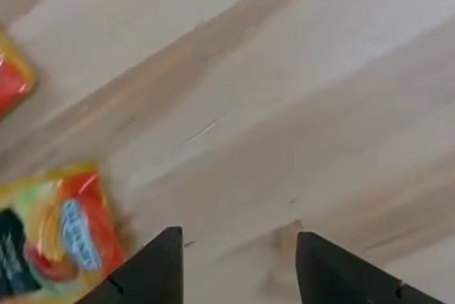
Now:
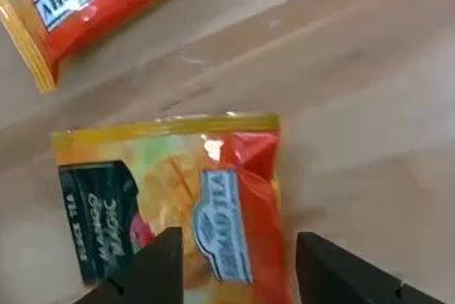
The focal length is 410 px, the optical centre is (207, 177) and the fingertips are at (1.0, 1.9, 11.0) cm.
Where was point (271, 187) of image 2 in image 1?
[101, 204]
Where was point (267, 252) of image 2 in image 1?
[106, 245]
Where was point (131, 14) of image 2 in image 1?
out of view
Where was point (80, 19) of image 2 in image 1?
out of view
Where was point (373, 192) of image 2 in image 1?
[161, 195]
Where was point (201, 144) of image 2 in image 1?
[56, 186]
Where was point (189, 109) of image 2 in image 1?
[46, 166]
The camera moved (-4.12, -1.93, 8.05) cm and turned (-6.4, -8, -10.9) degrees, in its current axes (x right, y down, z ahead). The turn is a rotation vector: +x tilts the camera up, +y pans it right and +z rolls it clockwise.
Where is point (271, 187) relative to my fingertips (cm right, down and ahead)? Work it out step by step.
In image 1: (101, 204)
Lens distortion: small
With the camera's turn undone = (101, 204) rotated by (6.4, 8, 10.9) degrees = (161, 144)
Parallax in x = 161 − 271 = -110 px
Pixels from centre = 161 − 207 = -46 px
Depth = (focal length × move right − pixels from centre × move ahead) / parallax = (410 × (-4.12) − (-46) × 8.05) / (-110) = (-1689.2 − (-370.3)) / (-110) = -1318.9 / (-110) = 12.0 cm
Right of the camera = (x − centre x) × depth / focal length = (271 − 207) × 12.0 / 410 = 1.9 cm
Down from the camera = (y − centre y) × depth / focal length = (187 − 177) × 12.0 / 410 = 0.3 cm
Offset = (right, down, depth) − fingertips = (1.9, 0.3, 12.0) − (1.0, 1.9, 11.0) = (0.9, -1.6, 1.0) cm
Between the fingers? no
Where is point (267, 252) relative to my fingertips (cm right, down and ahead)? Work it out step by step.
In image 1: (106, 245)
Lens distortion: small
With the camera's turn undone = (106, 245) rotated by (6.4, 8, 10.9) degrees = (159, 183)
Parallax in x = 159 − 267 = -108 px
Pixels from centre = 159 − 207 = -48 px
Depth = (focal length × move right − pixels from centre × move ahead) / parallax = (410 × (-4.12) − (-48) × 8.05) / (-108) = (-1689.2 − (-386.4)) / (-108) = -1302.8 / (-108) = 12.1 cm
Right of the camera = (x − centre x) × depth / focal length = (267 − 207) × 12.1 / 410 = 1.8 cm
Down from the camera = (y − centre y) × depth / focal length = (252 − 177) × 12.1 / 410 = 2.2 cm
Offset = (right, down, depth) − fingertips = (1.8, 2.2, 12.1) − (1.0, 1.9, 11.0) = (0.8, 0.3, 1.1) cm
Between the fingers? maybe
